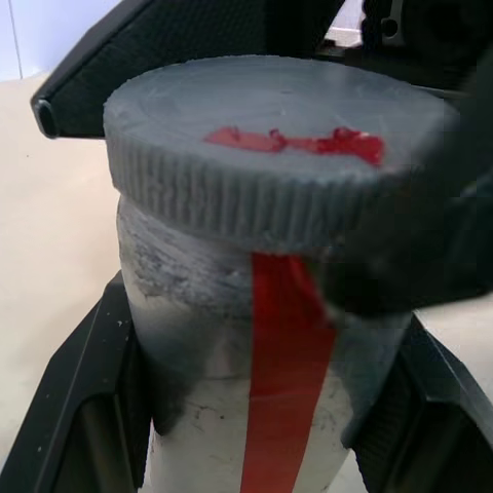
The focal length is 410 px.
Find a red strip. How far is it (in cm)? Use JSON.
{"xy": [292, 328], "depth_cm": 5.4}
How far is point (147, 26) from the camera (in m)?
0.063
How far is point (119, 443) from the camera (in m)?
0.061
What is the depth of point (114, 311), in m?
0.069
